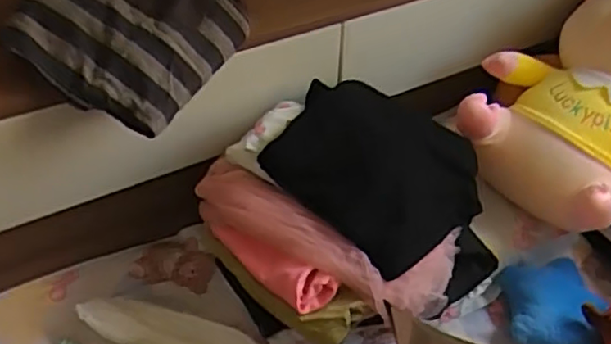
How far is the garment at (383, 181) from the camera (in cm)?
89.1
